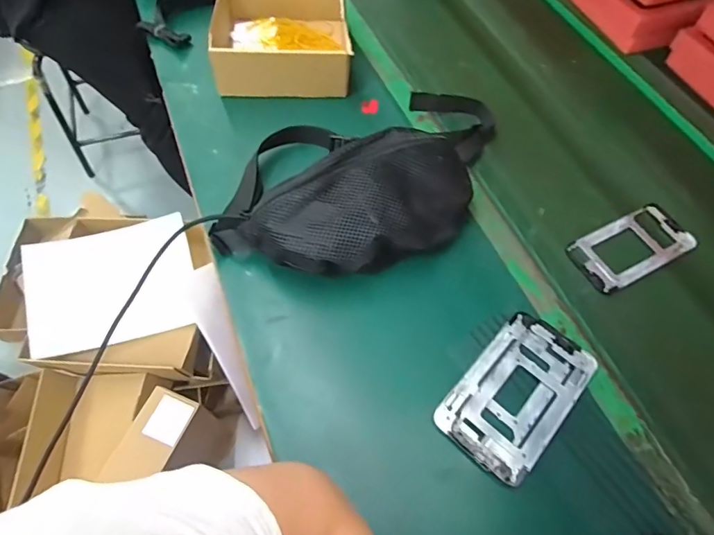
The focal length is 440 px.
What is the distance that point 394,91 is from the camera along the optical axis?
2.084 ft

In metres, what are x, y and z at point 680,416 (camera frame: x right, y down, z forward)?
(0.334, 0.154, 0.451)

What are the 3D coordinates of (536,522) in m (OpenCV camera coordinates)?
(0.153, 0.218, 0.373)

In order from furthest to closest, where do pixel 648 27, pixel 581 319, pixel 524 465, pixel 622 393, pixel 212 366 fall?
pixel 212 366, pixel 648 27, pixel 581 319, pixel 622 393, pixel 524 465

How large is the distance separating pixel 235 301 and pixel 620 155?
0.56 m

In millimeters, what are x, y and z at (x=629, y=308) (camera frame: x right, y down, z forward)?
(308, 46, 493)

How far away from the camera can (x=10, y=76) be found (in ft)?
5.50

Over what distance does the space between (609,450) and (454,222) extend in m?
0.27

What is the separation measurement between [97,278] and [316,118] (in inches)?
28.43

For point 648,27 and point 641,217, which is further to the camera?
point 648,27

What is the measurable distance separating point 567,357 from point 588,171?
0.964 feet

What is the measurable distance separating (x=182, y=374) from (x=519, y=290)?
2.495 feet

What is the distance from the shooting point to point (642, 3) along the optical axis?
0.66m

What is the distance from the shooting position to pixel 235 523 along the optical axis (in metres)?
0.23

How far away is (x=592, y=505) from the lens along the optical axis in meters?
0.38

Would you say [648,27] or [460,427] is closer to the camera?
[460,427]

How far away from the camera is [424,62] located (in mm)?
698

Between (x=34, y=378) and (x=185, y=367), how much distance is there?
14.42 inches

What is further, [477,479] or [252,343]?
[252,343]

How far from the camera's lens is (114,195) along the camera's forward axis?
1.53m

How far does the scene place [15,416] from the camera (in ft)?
3.14

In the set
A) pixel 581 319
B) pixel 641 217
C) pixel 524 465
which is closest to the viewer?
pixel 524 465

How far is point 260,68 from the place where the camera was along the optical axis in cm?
59.6
